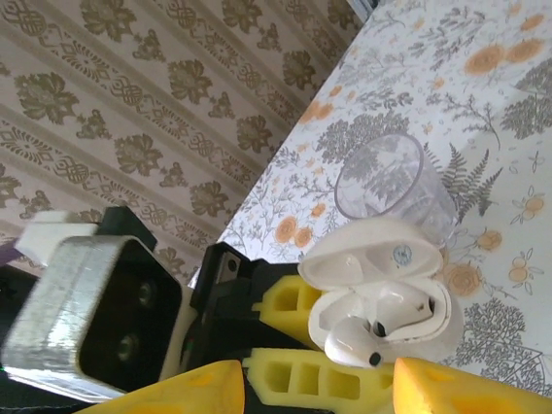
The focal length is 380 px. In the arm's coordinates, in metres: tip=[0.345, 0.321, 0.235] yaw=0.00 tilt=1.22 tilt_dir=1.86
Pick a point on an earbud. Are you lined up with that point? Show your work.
Earbud: pixel (351, 345)
Spot straight below the gripper: below the image
Gap right in the image: about -0.002 m
Gap up in the image: about 0.014 m
Image right, in the arm's axes = (cos(yaw), sin(yaw)) = (cos(0.00), sin(0.00)) = (1.000, 0.000)
Image up, in the arm's axes = (-sin(yaw), cos(yaw)) = (0.000, 1.000)
Move = gap right * image right + gap up * image up = -0.002 * (1.000, 0.000) + 0.014 * (0.000, 1.000) = (-0.002, 0.014) m
Goal = tip + move = (0.345, 0.321) + (-0.002, 0.014) = (0.343, 0.335) m
Length of the move = sqrt((-0.002)^2 + 0.014^2) = 0.014 m
Lined up (within 0.02 m)? 0.014 < 0.02, so yes
